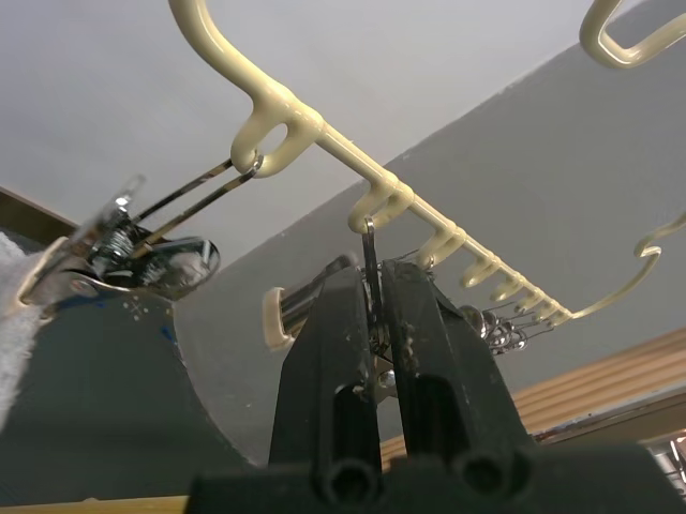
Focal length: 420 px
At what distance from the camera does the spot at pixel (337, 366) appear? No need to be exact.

It's roughly 7 cm from the lens.

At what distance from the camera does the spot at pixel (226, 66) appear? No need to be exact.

It's roughly 10 cm from the lens.

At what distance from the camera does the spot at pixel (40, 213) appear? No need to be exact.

It's roughly 87 cm from the lens.

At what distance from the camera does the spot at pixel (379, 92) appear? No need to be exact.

It's roughly 88 cm from the lens.

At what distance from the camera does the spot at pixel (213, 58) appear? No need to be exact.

It's roughly 10 cm from the lens.

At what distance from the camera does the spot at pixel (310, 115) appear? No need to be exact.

It's roughly 12 cm from the lens.

